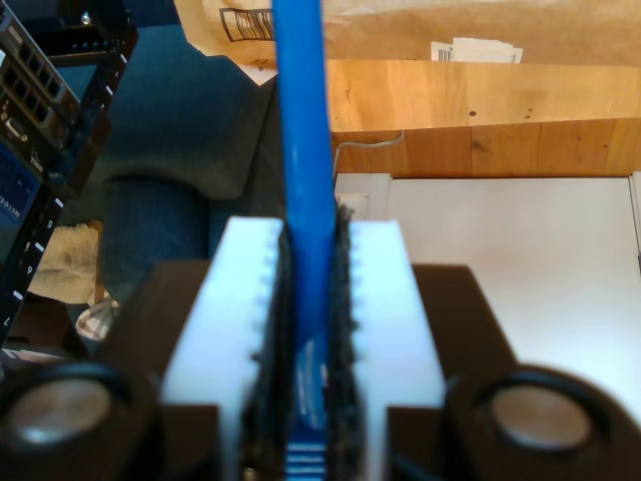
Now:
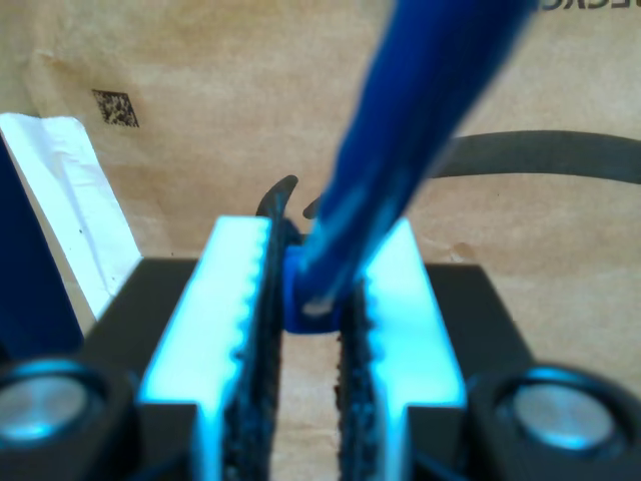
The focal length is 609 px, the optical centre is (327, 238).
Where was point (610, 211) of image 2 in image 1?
out of view
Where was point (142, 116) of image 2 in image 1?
out of view
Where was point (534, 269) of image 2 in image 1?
out of view
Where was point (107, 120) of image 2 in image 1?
out of view
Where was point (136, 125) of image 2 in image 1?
out of view
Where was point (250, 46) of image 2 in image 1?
out of view
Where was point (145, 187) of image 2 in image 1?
out of view
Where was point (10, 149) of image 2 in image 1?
out of view
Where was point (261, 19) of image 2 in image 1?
out of view
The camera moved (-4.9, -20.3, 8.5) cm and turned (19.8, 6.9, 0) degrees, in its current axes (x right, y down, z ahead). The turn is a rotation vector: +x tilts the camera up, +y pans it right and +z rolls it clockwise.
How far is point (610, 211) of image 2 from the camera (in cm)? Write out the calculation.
Same point in image 1: out of view, so can't triangulate
Estimated depth ≈ 31.9 cm
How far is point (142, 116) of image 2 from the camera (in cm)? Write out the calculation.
Same point in image 1: out of view, so can't triangulate
Estimated depth ≈ 28.5 cm
